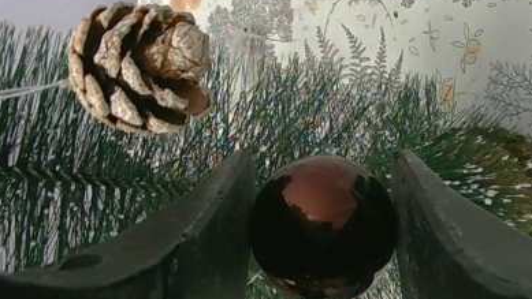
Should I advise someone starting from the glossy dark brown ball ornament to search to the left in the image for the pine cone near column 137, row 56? Yes.
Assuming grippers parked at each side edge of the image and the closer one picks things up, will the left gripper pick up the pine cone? Yes.
